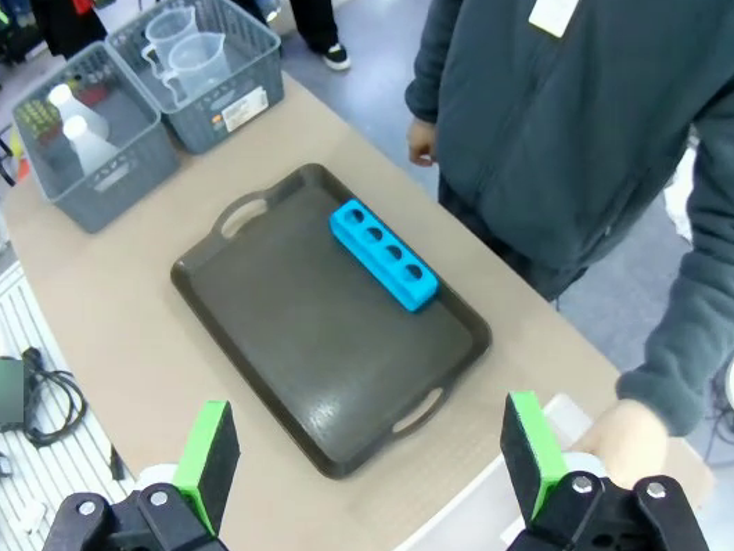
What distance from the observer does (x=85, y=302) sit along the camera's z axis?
71.4 cm

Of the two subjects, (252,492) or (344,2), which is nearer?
(252,492)

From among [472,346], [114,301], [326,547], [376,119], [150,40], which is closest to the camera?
[326,547]

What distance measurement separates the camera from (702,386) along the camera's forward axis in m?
0.396

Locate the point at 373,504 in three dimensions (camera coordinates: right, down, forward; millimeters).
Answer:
(8, 288, 589)

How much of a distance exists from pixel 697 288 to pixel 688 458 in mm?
323

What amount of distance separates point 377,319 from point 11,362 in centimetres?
70.4

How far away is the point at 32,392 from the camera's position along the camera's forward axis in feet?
2.546

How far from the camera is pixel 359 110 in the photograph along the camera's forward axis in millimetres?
2010

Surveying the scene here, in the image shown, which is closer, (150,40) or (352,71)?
(150,40)

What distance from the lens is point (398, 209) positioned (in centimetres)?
75.1

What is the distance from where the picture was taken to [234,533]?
0.578m

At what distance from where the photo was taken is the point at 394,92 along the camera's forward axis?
2.043 metres

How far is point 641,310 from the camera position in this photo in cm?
159.1

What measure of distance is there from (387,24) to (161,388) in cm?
213.2

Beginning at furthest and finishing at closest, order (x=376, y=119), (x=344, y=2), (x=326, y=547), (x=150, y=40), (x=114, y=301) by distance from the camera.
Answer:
(x=344, y=2) → (x=376, y=119) → (x=150, y=40) → (x=114, y=301) → (x=326, y=547)

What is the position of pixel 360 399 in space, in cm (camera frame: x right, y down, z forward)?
(-0.8, 16.1, 64.1)

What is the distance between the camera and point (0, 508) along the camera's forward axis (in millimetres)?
699

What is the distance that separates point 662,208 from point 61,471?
208.8cm

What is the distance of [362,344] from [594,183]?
1.181ft

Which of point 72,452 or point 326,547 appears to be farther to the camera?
point 72,452

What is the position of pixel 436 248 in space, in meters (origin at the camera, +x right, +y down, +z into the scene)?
(0.101, -0.039, 0.723)

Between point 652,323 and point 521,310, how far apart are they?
1194mm
